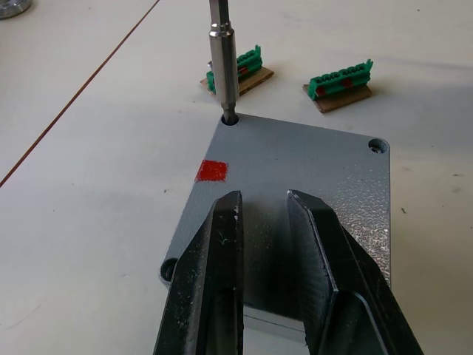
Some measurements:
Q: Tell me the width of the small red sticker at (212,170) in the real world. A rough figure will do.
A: Approximately 1cm.
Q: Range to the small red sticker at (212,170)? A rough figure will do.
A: Approximately 11cm.
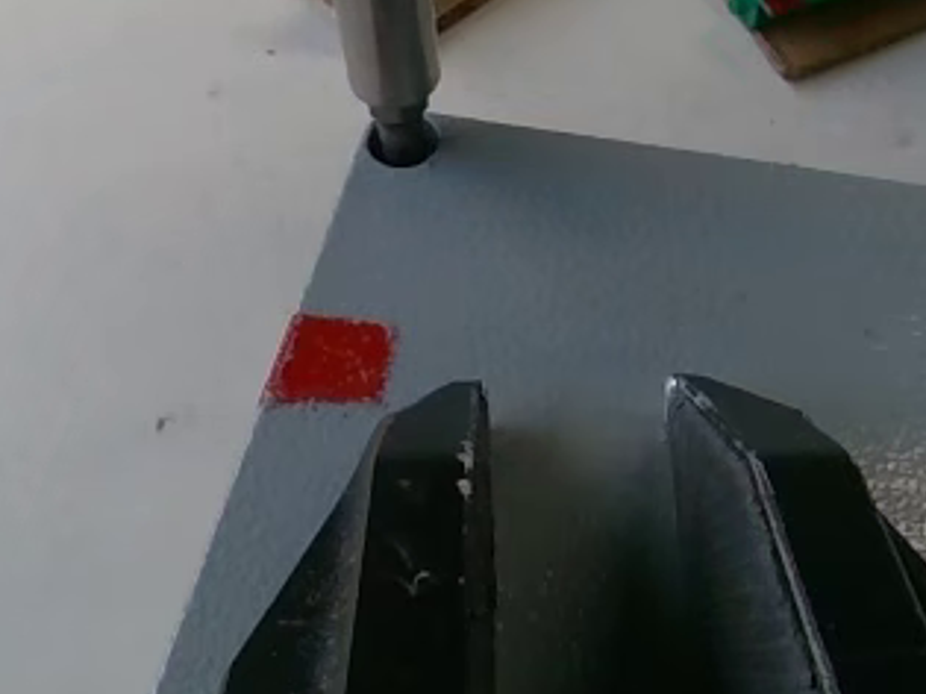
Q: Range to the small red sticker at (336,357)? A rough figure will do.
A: Approximately 11cm.
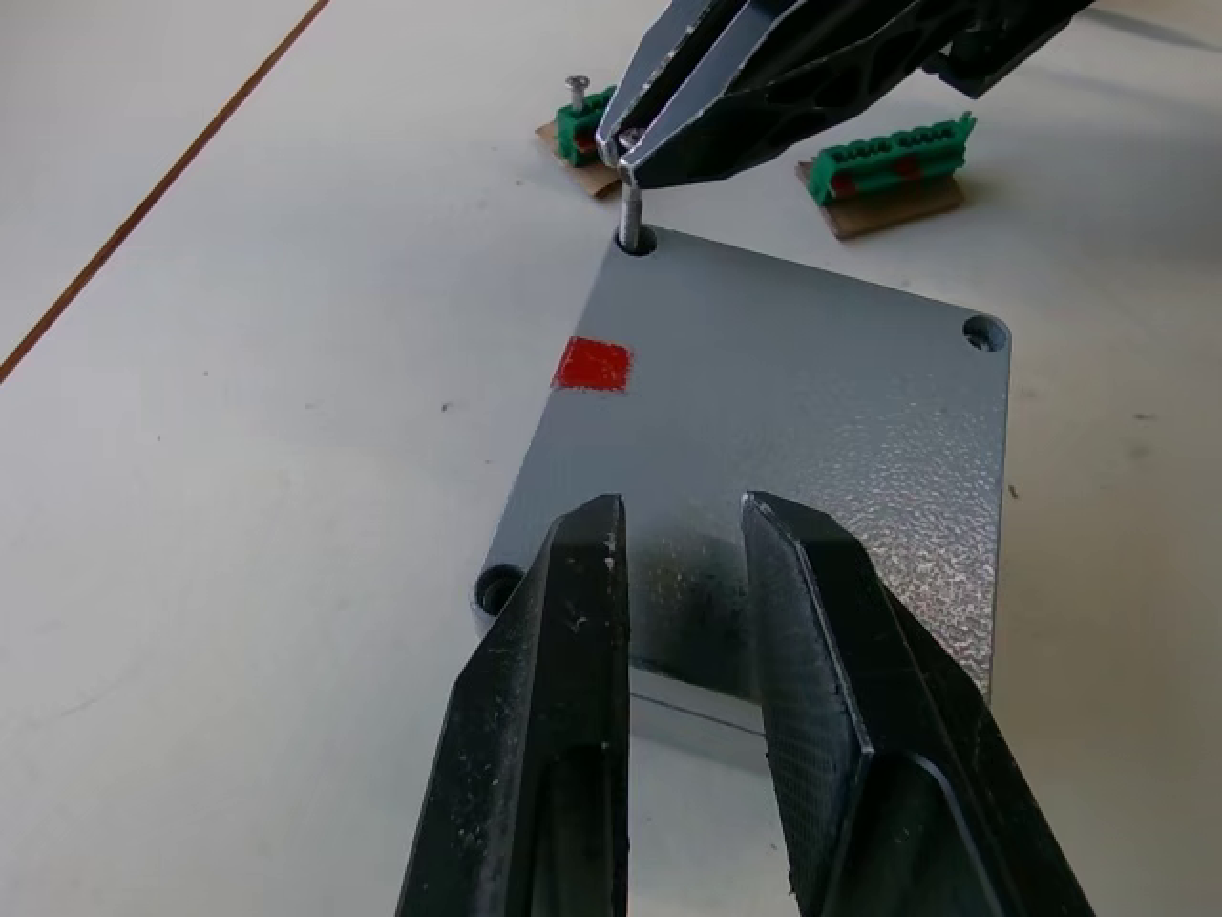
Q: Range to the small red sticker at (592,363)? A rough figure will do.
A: Approximately 12cm.
